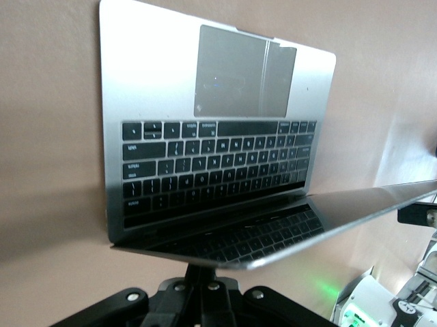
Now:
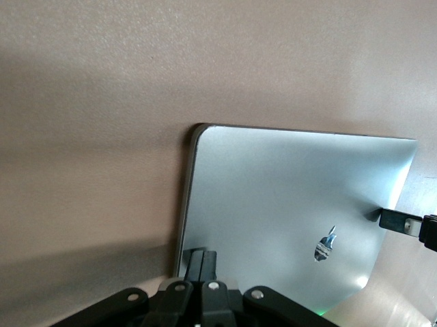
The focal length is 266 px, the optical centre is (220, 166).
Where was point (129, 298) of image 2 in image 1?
on the gripper
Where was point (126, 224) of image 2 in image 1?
[55, 71]
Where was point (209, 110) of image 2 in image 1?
out of view
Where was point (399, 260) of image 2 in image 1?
[352, 186]
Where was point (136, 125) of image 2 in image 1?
out of view
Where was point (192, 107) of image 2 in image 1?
out of view
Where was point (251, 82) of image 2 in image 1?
out of view
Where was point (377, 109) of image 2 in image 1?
[286, 18]
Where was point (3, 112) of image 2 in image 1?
out of view
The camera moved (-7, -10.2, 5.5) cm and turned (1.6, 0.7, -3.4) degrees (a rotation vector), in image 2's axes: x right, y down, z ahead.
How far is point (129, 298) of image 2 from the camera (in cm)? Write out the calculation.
In image 1: it moves with the camera, so can't triangulate
Depth by eye: about 10.7 cm
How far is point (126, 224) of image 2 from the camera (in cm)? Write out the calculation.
In image 1: (55, 71)
Lens distortion: small
Without the rotation = (55, 71) rotated by (-1.6, -0.7, 3.4) degrees = (58, 69)
Disparity in y = 69 - 224 = -155 px
Pixels from centre = 69 - 166 = -97 px
Depth = (focal length * move down - pixels from centre * move ahead) / disparity = (266 * (-10.2) - (-97) * 5.5) / (-155) = (-2713.2 - (-533.5)) / (-155) = -2179.7 / (-155) = 14.1 cm
